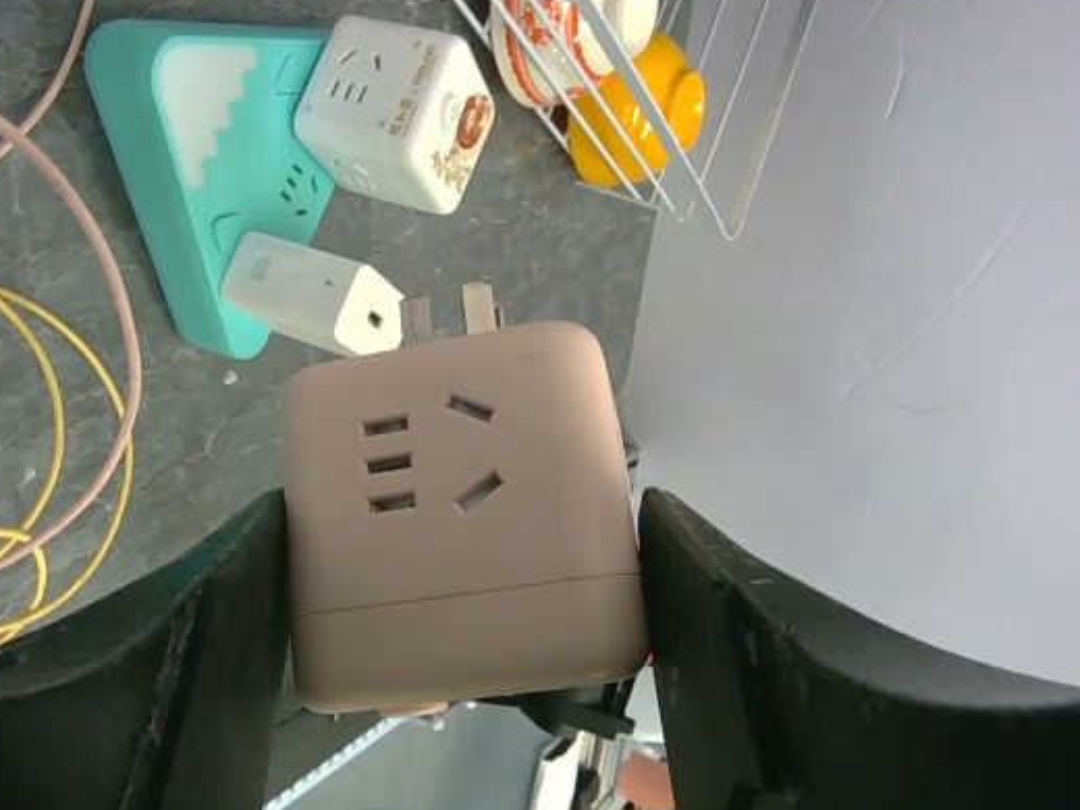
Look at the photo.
- Suppose someone pokes the pale blue plastic power strip so it slides right in the picture; does it go toward the centre or away from the centre of the frame?
Options: toward the centre | away from the centre
- toward the centre
- In a copy of this image mirrored top-to-bottom, is the white charger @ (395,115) to the left or right of the pale blue plastic power strip?
Options: left | right
- right
